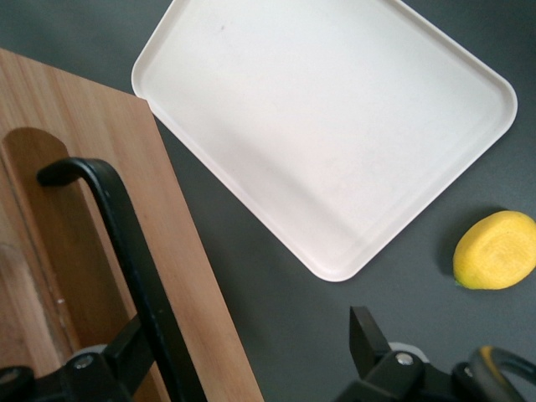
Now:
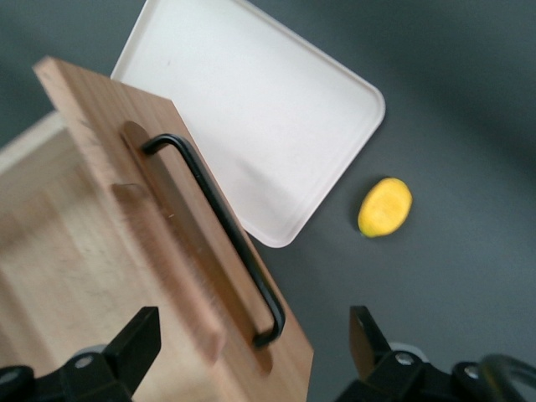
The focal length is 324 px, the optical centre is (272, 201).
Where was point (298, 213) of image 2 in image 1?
[366, 240]
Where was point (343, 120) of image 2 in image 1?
[449, 122]
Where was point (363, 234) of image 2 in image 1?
[459, 282]
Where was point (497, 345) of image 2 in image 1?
out of view
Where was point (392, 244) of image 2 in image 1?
[495, 301]
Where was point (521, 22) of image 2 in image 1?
out of view
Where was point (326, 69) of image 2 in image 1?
[434, 52]
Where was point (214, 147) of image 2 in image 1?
[266, 140]
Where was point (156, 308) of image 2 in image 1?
on the gripper
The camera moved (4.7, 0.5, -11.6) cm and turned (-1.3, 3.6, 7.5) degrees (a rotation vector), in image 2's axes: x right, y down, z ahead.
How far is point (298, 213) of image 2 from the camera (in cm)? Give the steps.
In image 1: (366, 240)
Lens distortion: small
Corrected for the turn = (366, 240) rotated by (1.3, -3.6, -7.5) degrees = (348, 221)
Parallax in x = 348 - 298 = 50 px
Pixels from centre = 348 - 272 = 76 px
Depth = (focal length * move right - pixels from centre * move ahead) / parallax = (324 * 4.7 - 76 * (-11.6)) / 50 = (1522.8 - (-881.6)) / 50 = 2404.4 / 50 = 48.1 cm
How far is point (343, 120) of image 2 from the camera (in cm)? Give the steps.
In image 1: (449, 122)
Lens distortion: small
Corrected for the turn = (449, 122) rotated by (1.3, -3.6, -7.5) degrees = (413, 96)
Parallax in x = 413 - 343 = 70 px
Pixels from centre = 413 - 272 = 141 px
Depth = (focal length * move right - pixels from centre * move ahead) / parallax = (324 * 4.7 - 141 * (-11.6)) / 70 = (1522.8 - (-1635.6)) / 70 = 3158.4 / 70 = 45.1 cm
